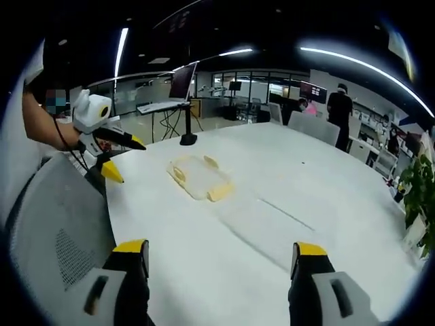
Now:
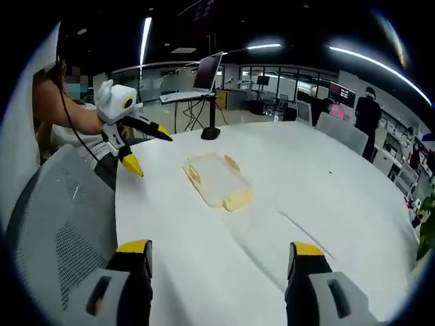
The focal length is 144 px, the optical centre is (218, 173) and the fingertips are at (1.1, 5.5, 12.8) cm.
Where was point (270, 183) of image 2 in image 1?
[248, 176]
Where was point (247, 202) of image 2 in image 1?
[229, 192]
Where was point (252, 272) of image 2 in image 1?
[242, 249]
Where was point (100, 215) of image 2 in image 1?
[94, 219]
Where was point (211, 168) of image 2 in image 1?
[193, 168]
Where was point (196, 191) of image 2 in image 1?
[181, 189]
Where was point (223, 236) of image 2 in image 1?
[211, 222]
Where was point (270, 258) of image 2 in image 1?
[257, 236]
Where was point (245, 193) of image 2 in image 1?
[226, 185]
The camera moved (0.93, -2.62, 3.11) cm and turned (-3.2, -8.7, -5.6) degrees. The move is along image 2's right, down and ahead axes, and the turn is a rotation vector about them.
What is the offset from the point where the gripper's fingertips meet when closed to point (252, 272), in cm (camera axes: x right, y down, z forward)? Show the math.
Match in image 1: (242, 249)
Lens distortion: too large to triangulate
Estimated depth ≈ 16.1 cm
Right of the camera ≈ 4.8 cm
Down from the camera ≈ 13.7 cm
From the fingertips = (right, down, depth) − fingertips = (4.8, 13.7, 16.1) − (1.1, 5.5, 12.8) = (3.7, 8.2, 3.3) cm
Would the fingertips close on that exact spot? no
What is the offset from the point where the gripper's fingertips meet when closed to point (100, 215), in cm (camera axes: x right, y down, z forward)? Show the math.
Match in image 1: (94, 219)
Lens distortion: too large to triangulate
Estimated depth ≈ 20.5 cm
Right of the camera ≈ -23.3 cm
Down from the camera ≈ 8.4 cm
From the fingertips = (right, down, depth) − fingertips = (-23.3, 8.4, 20.5) − (1.1, 5.5, 12.8) = (-24.4, 2.9, 7.7) cm
Would the fingertips close on that exact spot? no
